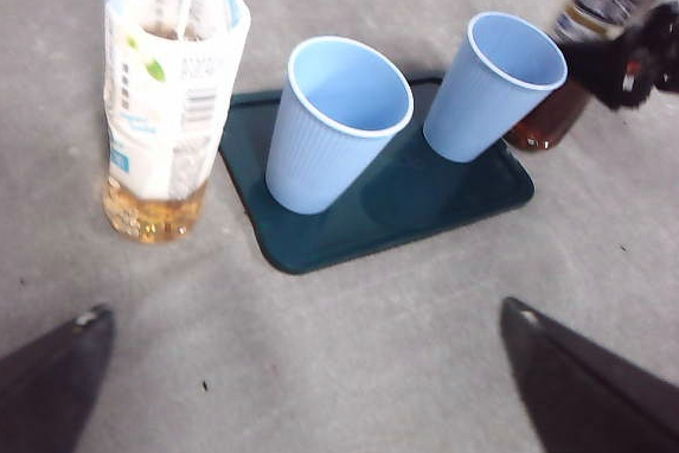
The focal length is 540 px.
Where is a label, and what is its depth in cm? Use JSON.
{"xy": [166, 94], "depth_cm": 24.4}
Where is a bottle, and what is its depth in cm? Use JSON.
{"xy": [177, 17], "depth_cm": 22.9}
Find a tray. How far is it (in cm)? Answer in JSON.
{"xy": [414, 195], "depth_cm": 44.9}
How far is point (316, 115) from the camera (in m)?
0.310
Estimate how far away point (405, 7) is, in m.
0.612
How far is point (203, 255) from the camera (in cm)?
36.3
